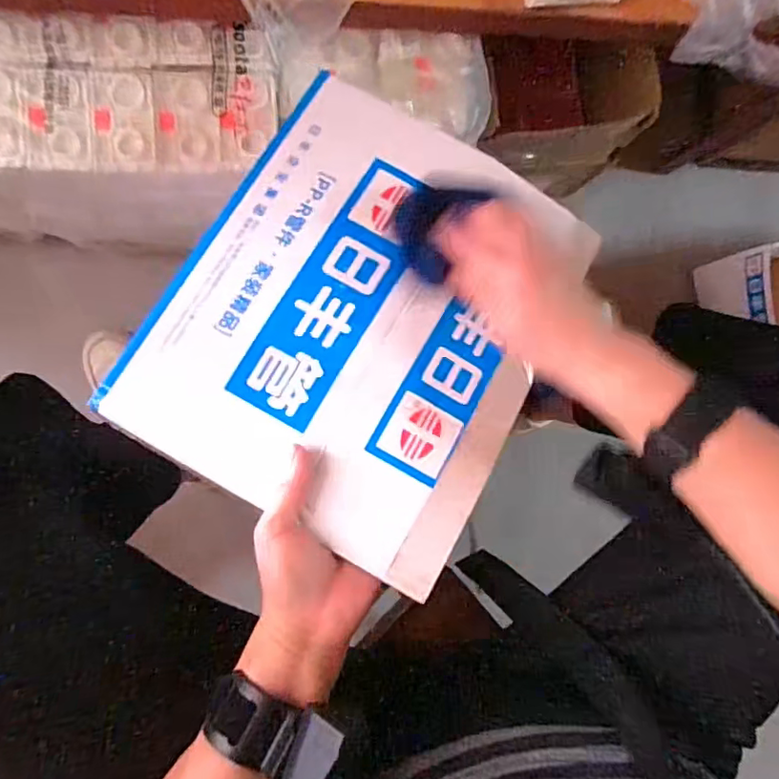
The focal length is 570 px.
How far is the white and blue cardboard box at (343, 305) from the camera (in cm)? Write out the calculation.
Endpoints: (462, 142), (253, 504)
True size ≈ 28.2 cm
Size in pixels = √((462 - 253)² + (504 - 142)²) = 418 px
Distance from the camera = focal length × true size / size in pixels = 570 × 28.2 / 418 = 38.5 cm
